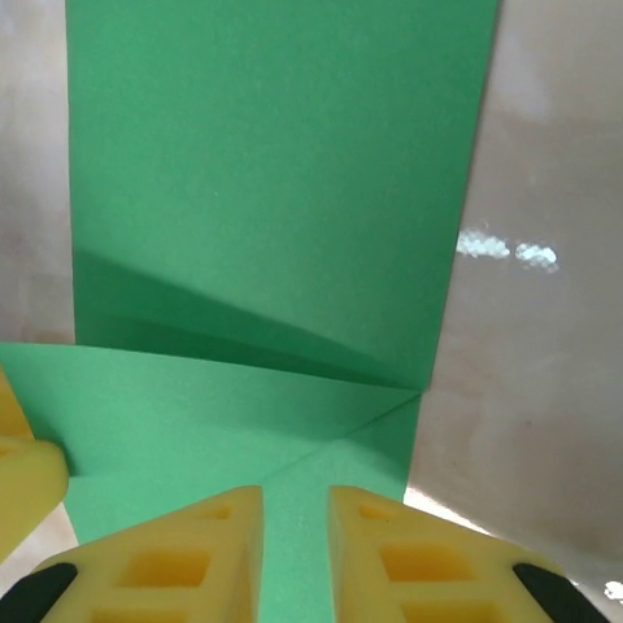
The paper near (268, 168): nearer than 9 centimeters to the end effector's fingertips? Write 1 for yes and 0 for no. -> 1
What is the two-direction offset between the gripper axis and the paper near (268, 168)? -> 0.6 centimeters left and 5.4 centimeters up
